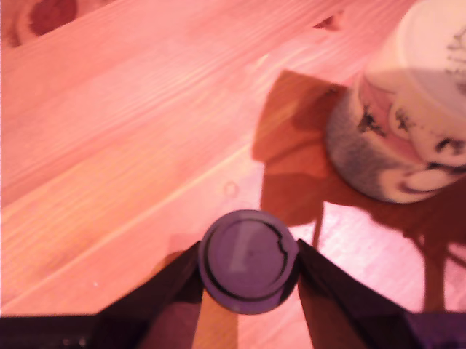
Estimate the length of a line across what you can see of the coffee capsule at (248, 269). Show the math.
Actual size ≈ 3.8 cm
Edges: (248, 209), (248, 314)
Size in the image = 314 - 209 = 105 px
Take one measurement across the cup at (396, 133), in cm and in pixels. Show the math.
Actual size ≈ 9.7 cm
Edges: (396, 27), (396, 202)
Size in the image = 202 - 27 = 175 px
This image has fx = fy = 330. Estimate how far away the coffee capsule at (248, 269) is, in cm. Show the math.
Distance = focal length · actual size / size in the image = 330 · 3.8 / 105 = 11.9 cm
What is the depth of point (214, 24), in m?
0.24
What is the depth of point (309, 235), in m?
0.20
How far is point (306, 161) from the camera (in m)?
0.21
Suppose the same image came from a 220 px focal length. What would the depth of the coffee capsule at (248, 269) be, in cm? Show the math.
Distance = focal length · actual size / size in the image = 220 · 3.8 / 105 = 8.0 cm
